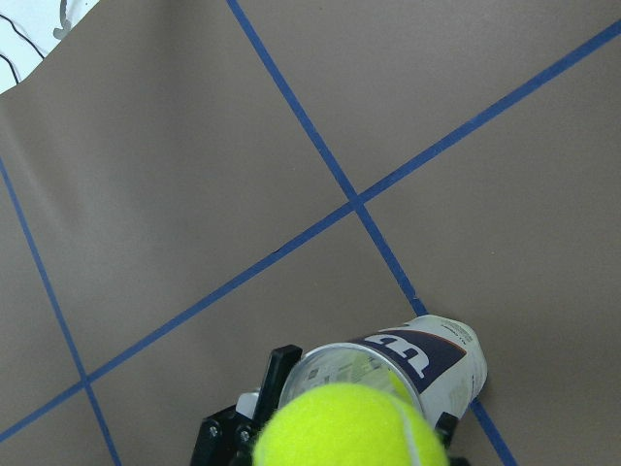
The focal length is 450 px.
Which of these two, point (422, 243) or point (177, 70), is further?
point (177, 70)

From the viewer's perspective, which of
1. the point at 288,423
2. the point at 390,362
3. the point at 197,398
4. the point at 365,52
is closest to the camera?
the point at 288,423

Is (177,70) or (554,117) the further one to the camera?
(177,70)

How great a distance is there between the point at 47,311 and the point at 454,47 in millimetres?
568

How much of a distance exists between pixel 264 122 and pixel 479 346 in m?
0.299

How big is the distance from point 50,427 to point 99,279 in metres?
0.206

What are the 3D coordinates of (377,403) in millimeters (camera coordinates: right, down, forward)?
(23, 60, 155)

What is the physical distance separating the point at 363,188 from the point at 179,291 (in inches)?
9.30

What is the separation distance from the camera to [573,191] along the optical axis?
0.362 meters

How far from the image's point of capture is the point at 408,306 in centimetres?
40.8

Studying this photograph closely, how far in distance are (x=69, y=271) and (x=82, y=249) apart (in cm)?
3.6

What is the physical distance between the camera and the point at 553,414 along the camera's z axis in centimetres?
36.1

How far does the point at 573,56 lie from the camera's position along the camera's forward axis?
0.366m

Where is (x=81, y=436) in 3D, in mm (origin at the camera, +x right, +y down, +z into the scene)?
(-281, 252, 547)

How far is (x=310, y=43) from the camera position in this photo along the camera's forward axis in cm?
45.3

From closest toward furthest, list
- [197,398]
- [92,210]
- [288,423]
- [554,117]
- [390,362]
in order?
[288,423], [390,362], [554,117], [197,398], [92,210]

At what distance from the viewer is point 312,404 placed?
158 millimetres

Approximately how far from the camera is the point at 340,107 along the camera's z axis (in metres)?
0.439

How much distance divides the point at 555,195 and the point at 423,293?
5.35 inches

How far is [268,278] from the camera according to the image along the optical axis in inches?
18.16

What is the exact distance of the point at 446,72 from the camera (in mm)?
403

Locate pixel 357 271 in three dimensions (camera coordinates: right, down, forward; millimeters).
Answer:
(45, 38, 426)

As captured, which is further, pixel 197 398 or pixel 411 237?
pixel 197 398
